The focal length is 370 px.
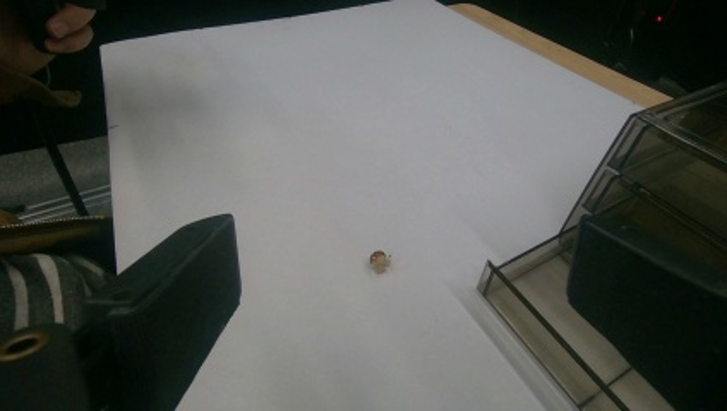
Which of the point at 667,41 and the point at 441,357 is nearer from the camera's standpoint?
the point at 441,357

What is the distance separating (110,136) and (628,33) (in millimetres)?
2004

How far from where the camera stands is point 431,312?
220 millimetres

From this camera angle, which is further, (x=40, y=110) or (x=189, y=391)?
(x=40, y=110)

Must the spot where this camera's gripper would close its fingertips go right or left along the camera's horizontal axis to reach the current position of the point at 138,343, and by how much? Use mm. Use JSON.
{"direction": "left", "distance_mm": 43}

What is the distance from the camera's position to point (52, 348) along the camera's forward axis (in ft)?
0.15

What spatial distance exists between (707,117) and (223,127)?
1.167 feet

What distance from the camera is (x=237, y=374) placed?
7.57 inches

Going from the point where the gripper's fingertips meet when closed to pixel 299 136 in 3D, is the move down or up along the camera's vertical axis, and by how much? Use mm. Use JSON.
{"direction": "up", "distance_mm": 70}

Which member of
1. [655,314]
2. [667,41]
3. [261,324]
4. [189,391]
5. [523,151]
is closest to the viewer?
[655,314]

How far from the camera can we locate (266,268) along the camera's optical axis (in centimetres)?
24.0

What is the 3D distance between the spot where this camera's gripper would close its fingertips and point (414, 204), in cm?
17.5

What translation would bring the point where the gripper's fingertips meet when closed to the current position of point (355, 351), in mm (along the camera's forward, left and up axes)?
(90, 13, -73)

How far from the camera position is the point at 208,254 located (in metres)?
0.07

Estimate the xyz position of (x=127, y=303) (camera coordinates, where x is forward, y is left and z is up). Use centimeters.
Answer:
(5.5, 3.5, -1.5)

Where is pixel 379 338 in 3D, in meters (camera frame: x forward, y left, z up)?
(0.208, -0.009, -0.075)

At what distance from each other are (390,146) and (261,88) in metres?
0.17

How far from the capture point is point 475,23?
0.56 meters

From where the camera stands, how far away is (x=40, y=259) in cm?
25.9

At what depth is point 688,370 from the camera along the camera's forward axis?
0.06 meters

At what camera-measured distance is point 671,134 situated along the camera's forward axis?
0.18m

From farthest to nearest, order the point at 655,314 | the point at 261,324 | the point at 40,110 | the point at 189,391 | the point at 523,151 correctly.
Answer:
the point at 40,110, the point at 523,151, the point at 261,324, the point at 189,391, the point at 655,314

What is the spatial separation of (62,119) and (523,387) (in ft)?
5.16

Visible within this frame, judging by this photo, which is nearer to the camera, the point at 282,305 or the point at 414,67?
the point at 282,305

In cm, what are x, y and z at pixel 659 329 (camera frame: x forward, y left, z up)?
(6.8, -5.4, -2.3)

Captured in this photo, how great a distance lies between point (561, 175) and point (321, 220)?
0.20 m

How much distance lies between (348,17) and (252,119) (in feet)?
1.00
